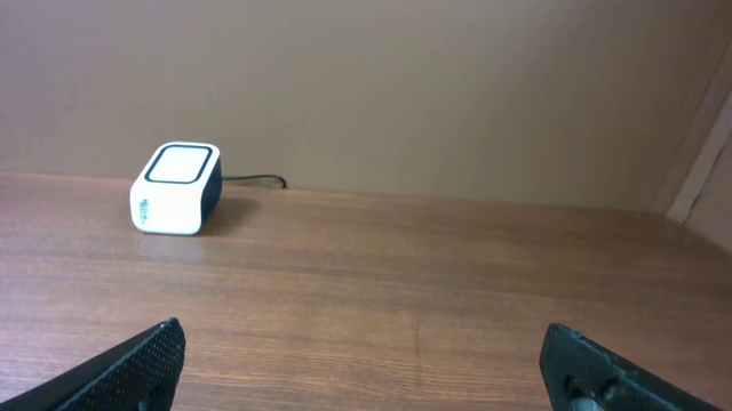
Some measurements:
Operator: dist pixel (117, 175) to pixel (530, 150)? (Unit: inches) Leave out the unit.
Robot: 27.6
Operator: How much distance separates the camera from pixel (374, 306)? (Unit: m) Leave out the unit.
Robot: 0.383
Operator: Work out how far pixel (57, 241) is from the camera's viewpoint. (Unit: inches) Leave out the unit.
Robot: 17.7
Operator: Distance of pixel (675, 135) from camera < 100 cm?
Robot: Yes
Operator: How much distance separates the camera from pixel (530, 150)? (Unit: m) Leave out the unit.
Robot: 0.614
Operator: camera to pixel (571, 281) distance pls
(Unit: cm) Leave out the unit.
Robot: 44.9
